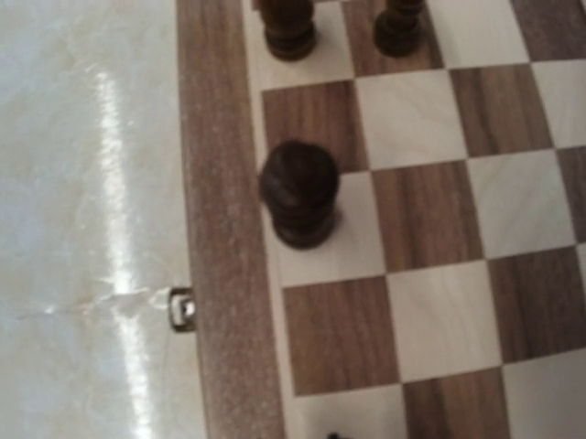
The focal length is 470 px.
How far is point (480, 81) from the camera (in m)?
0.140
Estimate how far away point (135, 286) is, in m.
0.158
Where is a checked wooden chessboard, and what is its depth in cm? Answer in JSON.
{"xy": [432, 322], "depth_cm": 12.6}
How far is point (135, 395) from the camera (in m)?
0.150
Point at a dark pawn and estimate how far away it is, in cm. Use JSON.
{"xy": [299, 177], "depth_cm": 8.3}
